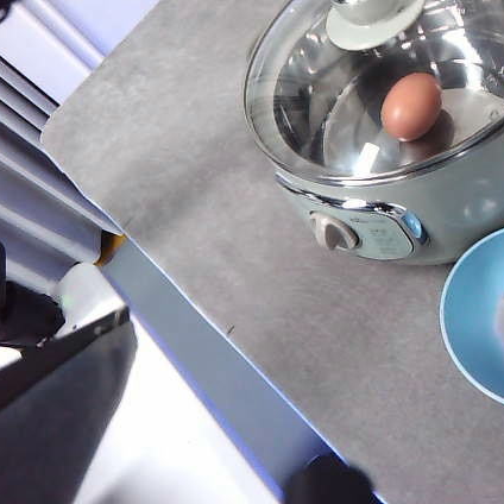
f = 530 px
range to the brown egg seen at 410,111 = 40.4 centimeters.
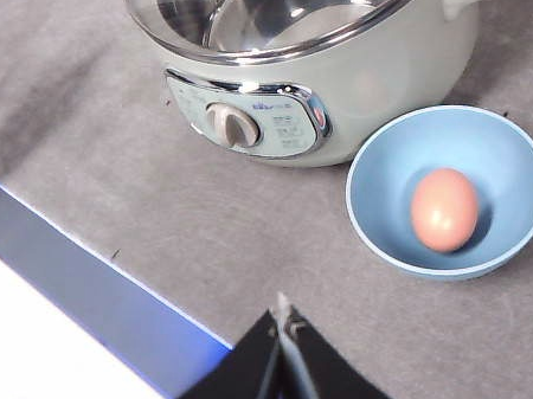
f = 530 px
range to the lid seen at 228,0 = 44.9 centimeters.
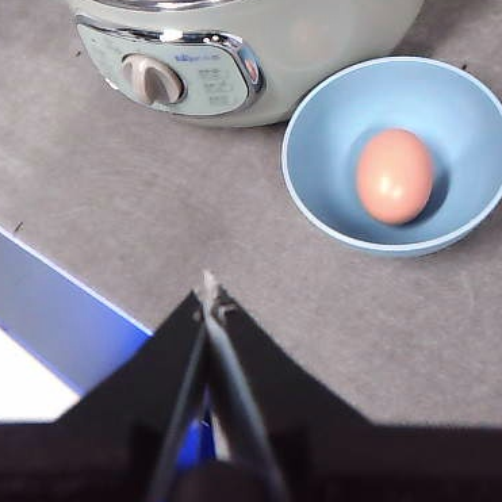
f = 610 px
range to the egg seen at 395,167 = 34.2 centimeters.
